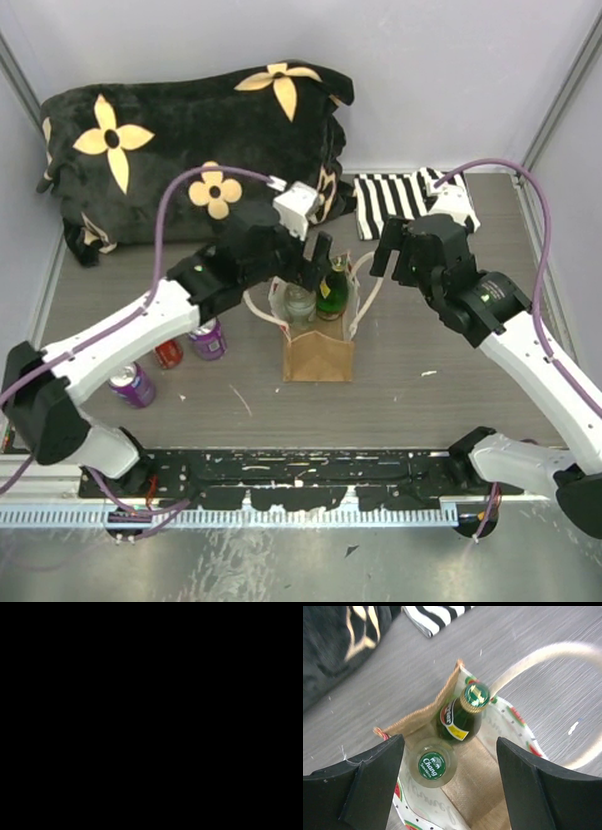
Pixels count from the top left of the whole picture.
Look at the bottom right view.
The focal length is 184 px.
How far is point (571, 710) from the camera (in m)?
0.38
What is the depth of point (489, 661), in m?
0.39
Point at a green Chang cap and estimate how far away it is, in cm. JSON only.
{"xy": [431, 766], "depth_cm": 17.2}
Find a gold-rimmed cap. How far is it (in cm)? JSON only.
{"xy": [477, 696], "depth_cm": 17.0}
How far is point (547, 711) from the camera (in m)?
0.38
